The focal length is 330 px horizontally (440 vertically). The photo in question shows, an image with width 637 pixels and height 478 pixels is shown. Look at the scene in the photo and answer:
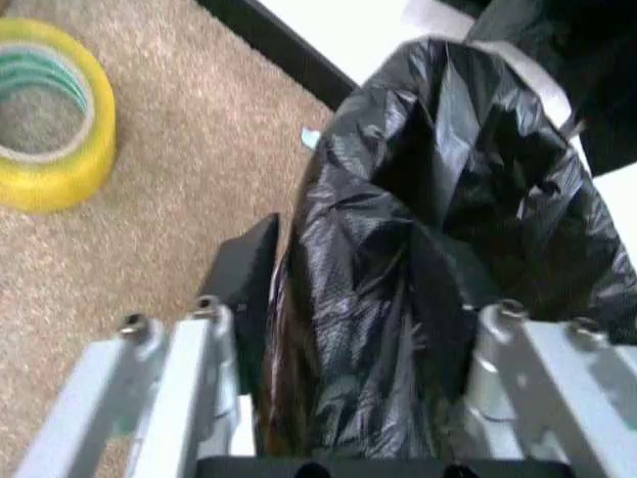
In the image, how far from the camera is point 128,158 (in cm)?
34.6

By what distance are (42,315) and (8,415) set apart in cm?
5.8

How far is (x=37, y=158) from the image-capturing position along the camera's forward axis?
264mm

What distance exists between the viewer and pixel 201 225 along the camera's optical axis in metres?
0.368

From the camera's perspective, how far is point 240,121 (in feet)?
1.387

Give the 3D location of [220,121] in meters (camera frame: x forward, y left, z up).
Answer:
(0.409, 0.122, 0.109)

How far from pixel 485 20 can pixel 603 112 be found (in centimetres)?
17.3

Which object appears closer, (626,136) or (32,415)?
(32,415)

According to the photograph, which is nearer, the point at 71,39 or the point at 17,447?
the point at 17,447

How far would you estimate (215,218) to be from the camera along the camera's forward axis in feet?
1.239

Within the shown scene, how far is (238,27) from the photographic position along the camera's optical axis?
43.7cm

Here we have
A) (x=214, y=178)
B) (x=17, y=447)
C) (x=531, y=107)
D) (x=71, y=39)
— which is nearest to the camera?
(x=531, y=107)

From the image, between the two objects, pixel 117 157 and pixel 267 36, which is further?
pixel 267 36

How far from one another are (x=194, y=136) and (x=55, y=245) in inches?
6.36

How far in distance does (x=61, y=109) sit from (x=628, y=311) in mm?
467

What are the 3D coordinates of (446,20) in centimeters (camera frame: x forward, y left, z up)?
(37.6, -14.6, 18.7)

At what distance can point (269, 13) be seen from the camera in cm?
41.9

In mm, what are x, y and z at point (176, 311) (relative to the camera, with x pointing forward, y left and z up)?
(332, 144, -55)

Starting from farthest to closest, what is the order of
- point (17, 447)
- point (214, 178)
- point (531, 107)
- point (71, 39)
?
point (214, 178) → point (71, 39) → point (17, 447) → point (531, 107)

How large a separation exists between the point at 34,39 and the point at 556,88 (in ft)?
1.704

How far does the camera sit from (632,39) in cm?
29.5

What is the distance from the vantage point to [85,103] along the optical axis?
304mm

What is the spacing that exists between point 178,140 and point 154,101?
0.137 ft
